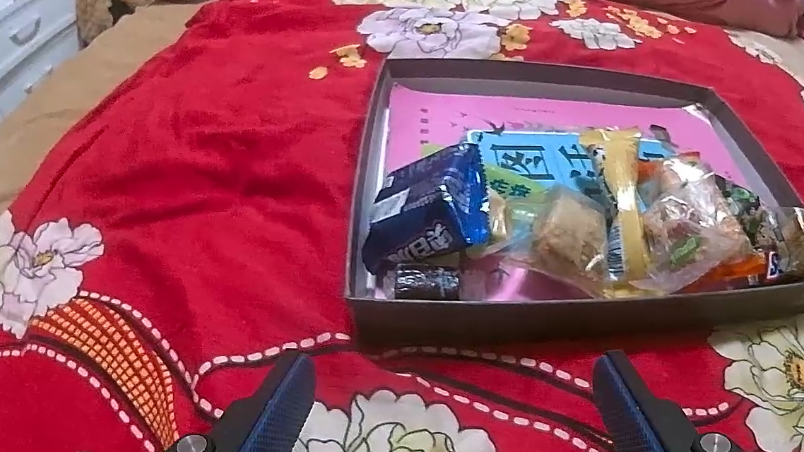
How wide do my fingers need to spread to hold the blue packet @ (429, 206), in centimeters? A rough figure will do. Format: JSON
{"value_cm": 6}

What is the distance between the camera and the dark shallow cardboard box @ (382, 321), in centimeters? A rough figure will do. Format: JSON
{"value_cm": 18}

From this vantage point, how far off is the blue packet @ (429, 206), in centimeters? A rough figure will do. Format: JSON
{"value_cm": 19}

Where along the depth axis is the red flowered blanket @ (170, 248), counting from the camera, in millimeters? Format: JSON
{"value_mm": 207}

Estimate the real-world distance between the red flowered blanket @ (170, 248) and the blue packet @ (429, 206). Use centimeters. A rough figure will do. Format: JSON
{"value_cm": 15}

